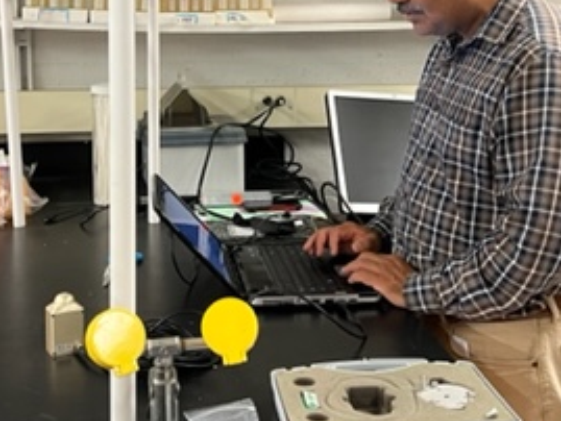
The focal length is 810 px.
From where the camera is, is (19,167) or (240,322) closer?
(240,322)

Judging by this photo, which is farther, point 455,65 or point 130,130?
point 455,65

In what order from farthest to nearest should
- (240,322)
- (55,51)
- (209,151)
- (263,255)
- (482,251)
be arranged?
(55,51), (209,151), (263,255), (482,251), (240,322)

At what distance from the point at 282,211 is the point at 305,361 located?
97 cm

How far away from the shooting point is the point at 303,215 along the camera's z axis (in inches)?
84.4

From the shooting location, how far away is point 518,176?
1351mm

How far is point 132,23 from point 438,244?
34.2 inches

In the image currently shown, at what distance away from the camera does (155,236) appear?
1.94 meters

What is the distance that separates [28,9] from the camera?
2452 mm

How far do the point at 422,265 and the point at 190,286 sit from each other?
44 centimetres

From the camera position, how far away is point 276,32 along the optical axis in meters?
2.80

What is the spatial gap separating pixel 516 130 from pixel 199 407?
2.20 feet

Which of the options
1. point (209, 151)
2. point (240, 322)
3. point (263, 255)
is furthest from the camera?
point (209, 151)

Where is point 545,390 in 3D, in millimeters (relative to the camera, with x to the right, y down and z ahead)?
(455, 304, 1476)

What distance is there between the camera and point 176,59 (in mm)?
2886

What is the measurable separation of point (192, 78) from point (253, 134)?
34 centimetres

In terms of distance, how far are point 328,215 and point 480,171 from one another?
83 centimetres

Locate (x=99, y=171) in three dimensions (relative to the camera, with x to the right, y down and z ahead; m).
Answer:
(-0.50, -0.11, 2.21)

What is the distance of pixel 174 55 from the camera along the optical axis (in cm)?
288

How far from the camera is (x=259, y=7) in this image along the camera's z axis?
102 inches

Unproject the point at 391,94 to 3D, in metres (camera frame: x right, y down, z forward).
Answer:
(0.35, -0.37, 2.55)

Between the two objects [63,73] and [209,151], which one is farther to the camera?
[63,73]

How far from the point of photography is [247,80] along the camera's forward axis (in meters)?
2.94
